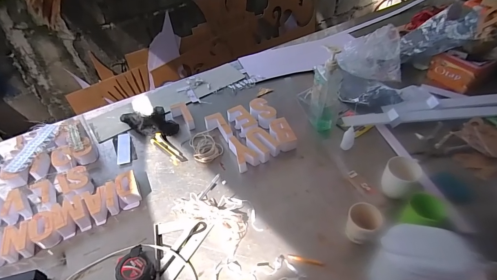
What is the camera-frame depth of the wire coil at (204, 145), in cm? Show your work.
Edge pixels: (201, 131), (211, 161)
Actual size across the view ~ 10.1 cm
Size in the image = sqrt((211 - 201)**2 + (161 - 131)**2) = 32 px
Focal length ~ 300 px
Depth = focal length * actual size / size in the image = 300 * 10.1 / 32 = 94.7 cm
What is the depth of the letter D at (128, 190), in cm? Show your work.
Edge pixels: (121, 172), (133, 208)
Actual size across the view ~ 10.5 cm
Size in the image = sqrt((133 - 121)**2 + (208 - 172)**2) = 38 px
Depth = focal length * actual size / size in the image = 300 * 10.5 / 38 = 82.9 cm
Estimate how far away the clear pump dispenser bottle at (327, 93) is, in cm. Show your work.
Edge pixels: (332, 46), (319, 131)
Actual size across the view ~ 26.3 cm
Size in the image = sqrt((332 - 319)**2 + (131 - 46)**2) = 86 px
Depth = focal length * actual size / size in the image = 300 * 26.3 / 86 = 91.7 cm
